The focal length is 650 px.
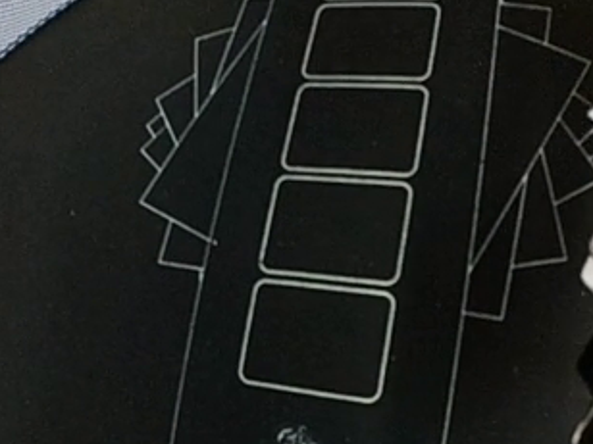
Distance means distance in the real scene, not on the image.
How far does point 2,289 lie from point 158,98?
3.82 inches

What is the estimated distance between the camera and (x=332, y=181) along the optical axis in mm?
209

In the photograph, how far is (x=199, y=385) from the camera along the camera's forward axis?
7.92 inches

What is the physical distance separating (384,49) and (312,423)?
5.04 inches

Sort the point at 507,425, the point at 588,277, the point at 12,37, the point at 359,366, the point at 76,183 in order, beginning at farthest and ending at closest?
the point at 12,37 → the point at 76,183 → the point at 359,366 → the point at 507,425 → the point at 588,277

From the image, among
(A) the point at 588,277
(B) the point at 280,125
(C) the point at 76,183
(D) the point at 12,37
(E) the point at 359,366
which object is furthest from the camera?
(D) the point at 12,37

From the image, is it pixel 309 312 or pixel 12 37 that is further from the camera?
pixel 12 37

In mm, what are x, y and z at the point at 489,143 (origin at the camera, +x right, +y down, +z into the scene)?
(60, -26, 196)

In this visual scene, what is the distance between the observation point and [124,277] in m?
0.23

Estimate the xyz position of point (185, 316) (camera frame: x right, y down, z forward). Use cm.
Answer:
(-3.7, 3.0, 21.1)

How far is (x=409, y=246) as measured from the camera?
0.634ft

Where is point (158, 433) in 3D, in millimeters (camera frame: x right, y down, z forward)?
(-46, 67, 201)

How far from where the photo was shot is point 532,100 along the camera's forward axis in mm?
196

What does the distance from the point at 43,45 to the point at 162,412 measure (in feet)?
0.60

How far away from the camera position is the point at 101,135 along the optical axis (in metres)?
0.25

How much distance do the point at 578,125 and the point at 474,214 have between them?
0.146ft

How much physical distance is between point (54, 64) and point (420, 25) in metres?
0.16

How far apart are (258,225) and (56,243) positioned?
0.09 m

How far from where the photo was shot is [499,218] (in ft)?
0.61

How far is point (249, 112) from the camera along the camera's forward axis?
0.753 feet

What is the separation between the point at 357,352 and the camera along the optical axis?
18.8 cm

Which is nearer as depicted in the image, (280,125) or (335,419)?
(335,419)

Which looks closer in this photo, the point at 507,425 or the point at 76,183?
the point at 507,425
